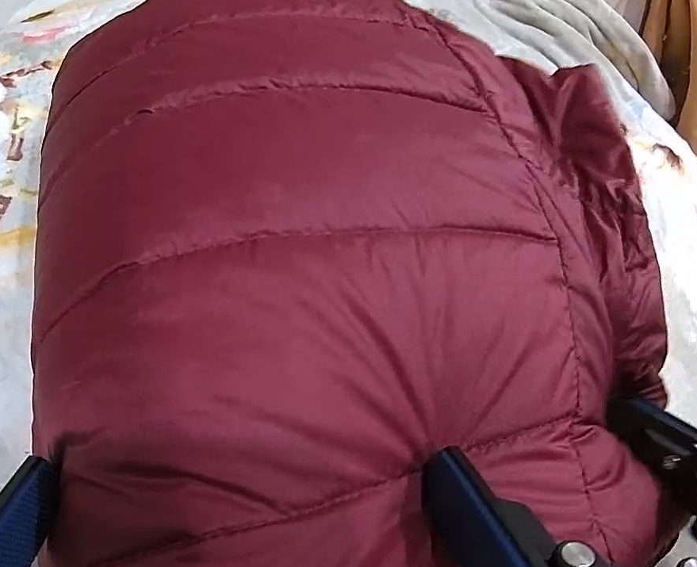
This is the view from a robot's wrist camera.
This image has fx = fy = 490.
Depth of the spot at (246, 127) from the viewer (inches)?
5.3
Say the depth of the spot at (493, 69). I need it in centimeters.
19.5
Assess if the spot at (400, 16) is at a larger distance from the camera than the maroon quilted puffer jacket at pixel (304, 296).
yes
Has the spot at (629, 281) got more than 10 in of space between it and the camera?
no
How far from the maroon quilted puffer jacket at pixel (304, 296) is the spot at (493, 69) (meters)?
0.150
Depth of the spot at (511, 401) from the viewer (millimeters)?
127
